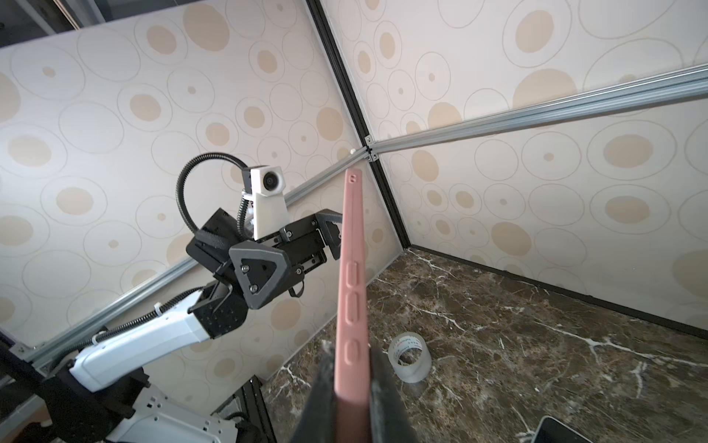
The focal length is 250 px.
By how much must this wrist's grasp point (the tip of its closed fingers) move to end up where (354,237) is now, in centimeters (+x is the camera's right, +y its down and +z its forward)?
(0.0, -4.3, 2.1)

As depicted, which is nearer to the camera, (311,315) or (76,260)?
(76,260)

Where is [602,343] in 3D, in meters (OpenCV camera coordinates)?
(0.495, 0.228, 0.490)

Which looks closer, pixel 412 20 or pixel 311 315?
pixel 412 20

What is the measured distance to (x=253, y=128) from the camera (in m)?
0.729

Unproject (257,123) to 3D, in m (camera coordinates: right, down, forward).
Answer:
(-0.281, -0.266, 0.734)

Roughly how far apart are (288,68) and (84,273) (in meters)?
0.722

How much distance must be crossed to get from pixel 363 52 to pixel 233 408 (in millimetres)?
1071

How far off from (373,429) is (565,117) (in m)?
0.571

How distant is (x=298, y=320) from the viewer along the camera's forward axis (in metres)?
0.881

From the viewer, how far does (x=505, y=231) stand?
695 mm

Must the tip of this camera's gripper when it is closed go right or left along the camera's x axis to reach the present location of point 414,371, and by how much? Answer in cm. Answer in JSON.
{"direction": "right", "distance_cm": 14.2}

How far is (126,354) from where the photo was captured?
0.348m

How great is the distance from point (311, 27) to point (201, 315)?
0.824 m

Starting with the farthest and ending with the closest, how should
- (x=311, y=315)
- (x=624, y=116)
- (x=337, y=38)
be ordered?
(x=311, y=315) > (x=337, y=38) > (x=624, y=116)

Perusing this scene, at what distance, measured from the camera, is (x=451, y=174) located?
73.5 cm

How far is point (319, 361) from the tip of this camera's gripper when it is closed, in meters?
0.747

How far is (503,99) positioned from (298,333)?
2.881 ft

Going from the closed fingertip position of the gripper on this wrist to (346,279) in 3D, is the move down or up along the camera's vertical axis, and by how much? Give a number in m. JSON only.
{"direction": "up", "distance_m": 0.029}

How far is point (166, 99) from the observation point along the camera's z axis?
615mm

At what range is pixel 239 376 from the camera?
79.3 centimetres

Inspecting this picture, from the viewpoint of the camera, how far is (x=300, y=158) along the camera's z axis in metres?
0.817

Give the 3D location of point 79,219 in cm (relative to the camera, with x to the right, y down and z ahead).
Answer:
(-61.8, -0.1, 55.8)

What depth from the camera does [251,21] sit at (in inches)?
27.34

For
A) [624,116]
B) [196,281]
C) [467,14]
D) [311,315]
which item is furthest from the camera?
[311,315]

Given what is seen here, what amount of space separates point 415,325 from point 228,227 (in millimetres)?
576

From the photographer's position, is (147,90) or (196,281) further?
(196,281)
